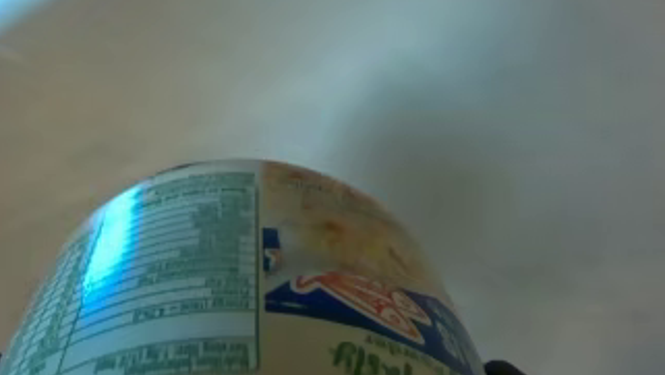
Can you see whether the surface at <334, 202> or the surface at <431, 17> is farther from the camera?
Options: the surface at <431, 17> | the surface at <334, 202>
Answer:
the surface at <431, 17>
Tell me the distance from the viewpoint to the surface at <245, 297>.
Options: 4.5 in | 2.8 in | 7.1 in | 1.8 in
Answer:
2.8 in
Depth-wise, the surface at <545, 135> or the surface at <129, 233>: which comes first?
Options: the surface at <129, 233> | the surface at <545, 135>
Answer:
the surface at <129, 233>
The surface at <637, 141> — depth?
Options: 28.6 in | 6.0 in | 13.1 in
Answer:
13.1 in
